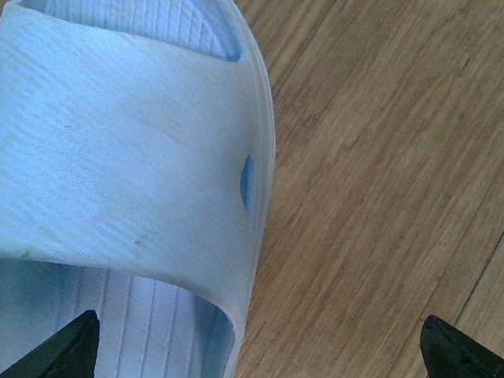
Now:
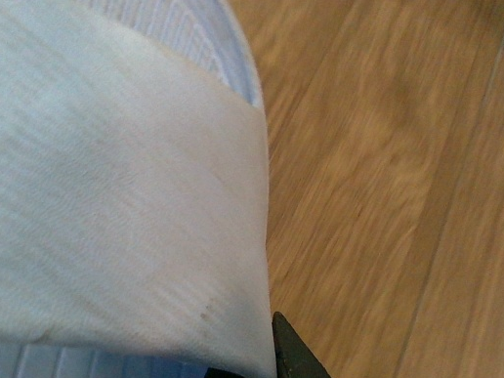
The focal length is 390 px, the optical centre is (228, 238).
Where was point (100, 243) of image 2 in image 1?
moved
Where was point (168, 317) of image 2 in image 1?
moved
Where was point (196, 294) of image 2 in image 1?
moved
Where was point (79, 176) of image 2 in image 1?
moved
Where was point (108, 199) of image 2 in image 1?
moved
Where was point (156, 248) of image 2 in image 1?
moved
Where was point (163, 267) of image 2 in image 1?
moved
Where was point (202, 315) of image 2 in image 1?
moved
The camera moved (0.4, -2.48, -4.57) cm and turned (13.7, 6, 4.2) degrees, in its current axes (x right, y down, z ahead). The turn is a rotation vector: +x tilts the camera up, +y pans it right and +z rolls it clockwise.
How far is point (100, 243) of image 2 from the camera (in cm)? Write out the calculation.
In image 1: it moved, so can't triangulate
Estimated depth ≈ 6.4 cm
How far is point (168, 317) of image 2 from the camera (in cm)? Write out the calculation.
In image 1: it moved, so can't triangulate
Estimated depth ≈ 6.6 cm
